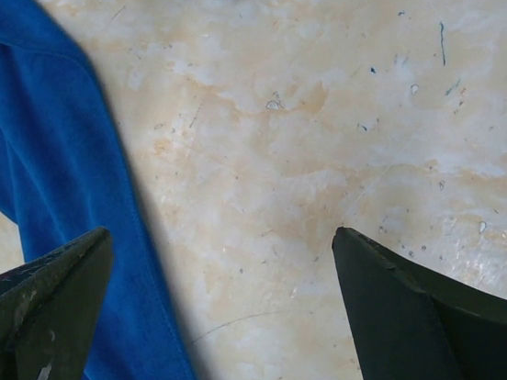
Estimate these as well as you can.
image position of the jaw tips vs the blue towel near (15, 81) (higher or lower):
lower
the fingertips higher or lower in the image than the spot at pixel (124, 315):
higher
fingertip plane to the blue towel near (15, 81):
186 mm
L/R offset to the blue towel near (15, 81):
173 mm to the left
